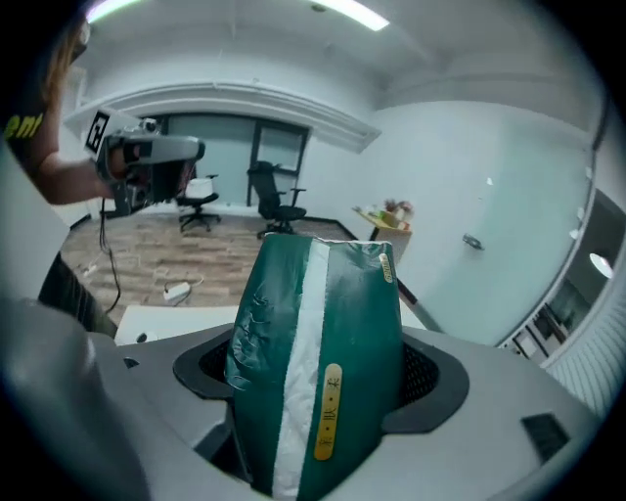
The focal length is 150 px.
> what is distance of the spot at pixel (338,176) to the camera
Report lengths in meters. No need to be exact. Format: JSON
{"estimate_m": 3.02}
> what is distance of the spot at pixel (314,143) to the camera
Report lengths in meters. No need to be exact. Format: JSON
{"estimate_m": 2.48}
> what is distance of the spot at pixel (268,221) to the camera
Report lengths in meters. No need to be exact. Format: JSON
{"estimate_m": 2.74}
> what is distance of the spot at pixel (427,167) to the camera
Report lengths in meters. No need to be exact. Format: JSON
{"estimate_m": 1.46}
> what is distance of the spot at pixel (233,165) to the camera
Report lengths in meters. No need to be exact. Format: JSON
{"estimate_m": 2.37}
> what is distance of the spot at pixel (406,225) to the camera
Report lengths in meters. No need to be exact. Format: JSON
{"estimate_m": 1.71}
